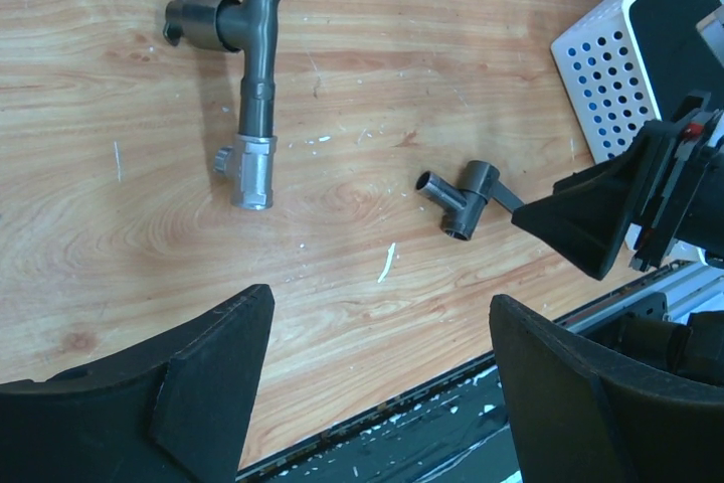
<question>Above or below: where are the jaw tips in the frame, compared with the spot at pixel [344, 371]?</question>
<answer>The jaw tips appear above the spot at pixel [344, 371] in the frame.</answer>
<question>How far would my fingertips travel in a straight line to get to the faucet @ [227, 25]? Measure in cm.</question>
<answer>18.1 cm in a straight line.</answer>
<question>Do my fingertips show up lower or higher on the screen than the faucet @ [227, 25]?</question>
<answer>The fingertips are lower in the picture.</answer>
